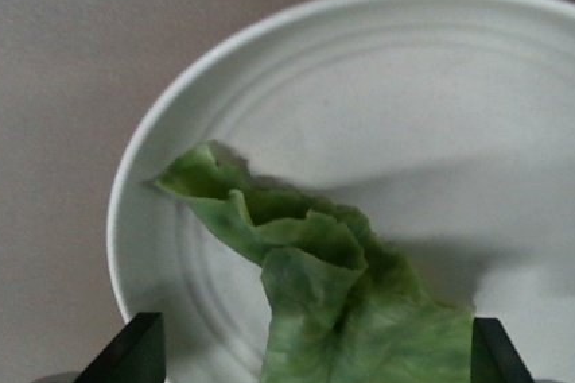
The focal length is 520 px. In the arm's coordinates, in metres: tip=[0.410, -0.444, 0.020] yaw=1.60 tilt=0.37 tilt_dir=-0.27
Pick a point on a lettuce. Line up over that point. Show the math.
Lettuce: pixel (348, 356)
Going straight down, the gripper lands at: (321, 330)
Offset right in the picture: about 0.009 m
Offset up in the picture: about -0.016 m
Picture right, in the arm's axes = (cos(yaw), sin(yaw)) = (cos(1.60), sin(1.60)) = (-0.029, 1.000)
Picture up, in the arm's axes = (-sin(yaw), cos(yaw)) = (-1.000, -0.029)
Move = offset right * picture right + offset up * picture up = 0.009 * (-0.029, 1.000) + (-0.016) * (-1.000, -0.029) = (0.016, 0.009) m
Goal = tip + move = (0.410, -0.444) + (0.016, 0.009) = (0.426, -0.435) m
Distance to move = sqrt(0.016^2 + 0.009^2) = 0.018 m
Lined up before the move (within 0.02 m)? 0.018 < 0.02, so yes
